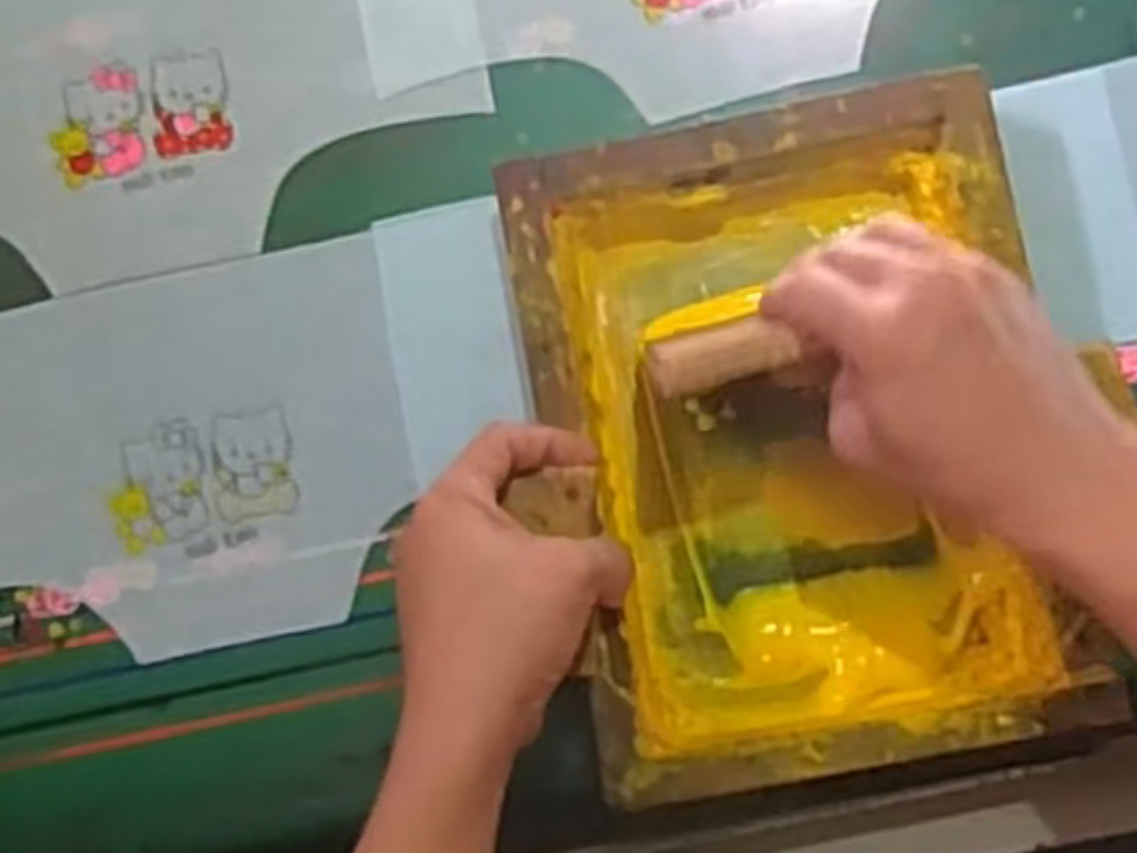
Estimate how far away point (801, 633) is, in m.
0.541
